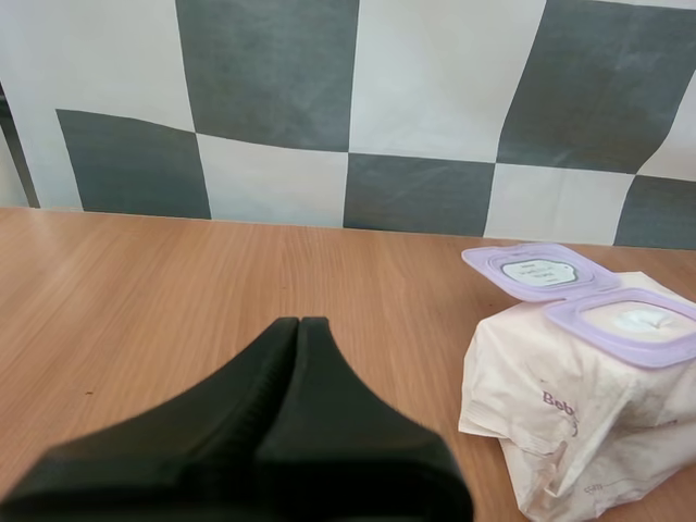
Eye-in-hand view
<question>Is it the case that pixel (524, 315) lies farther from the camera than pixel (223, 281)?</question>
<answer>No</answer>
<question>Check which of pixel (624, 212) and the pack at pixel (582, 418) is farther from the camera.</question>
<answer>pixel (624, 212)</answer>
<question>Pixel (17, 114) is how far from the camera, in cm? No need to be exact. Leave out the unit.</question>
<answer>41</answer>
